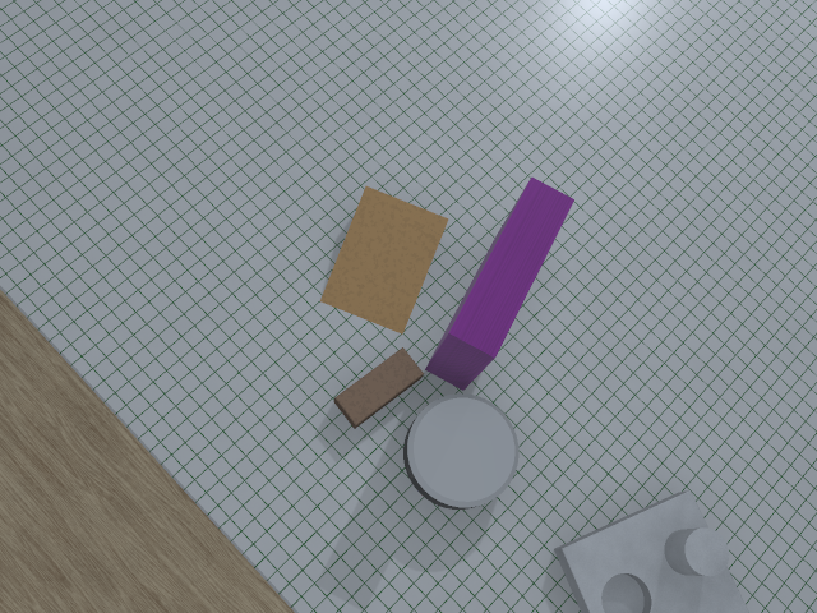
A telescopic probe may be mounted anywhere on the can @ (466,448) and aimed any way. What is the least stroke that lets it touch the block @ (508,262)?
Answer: about 0.9 cm
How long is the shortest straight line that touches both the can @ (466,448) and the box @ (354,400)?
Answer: about 2.1 cm
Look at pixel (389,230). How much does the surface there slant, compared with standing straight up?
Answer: about 72 deg
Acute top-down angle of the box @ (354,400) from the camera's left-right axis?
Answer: about 38 deg
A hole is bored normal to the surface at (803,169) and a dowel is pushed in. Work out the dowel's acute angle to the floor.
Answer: about 90 deg
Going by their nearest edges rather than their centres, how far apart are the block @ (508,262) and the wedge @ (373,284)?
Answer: about 2.9 cm
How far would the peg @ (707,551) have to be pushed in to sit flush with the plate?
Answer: about 3.5 cm
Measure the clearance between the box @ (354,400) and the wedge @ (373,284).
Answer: about 1.6 cm
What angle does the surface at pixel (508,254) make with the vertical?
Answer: about 90 deg
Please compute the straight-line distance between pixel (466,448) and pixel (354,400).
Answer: about 9.3 cm
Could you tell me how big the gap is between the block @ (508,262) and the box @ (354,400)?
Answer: about 0.7 cm
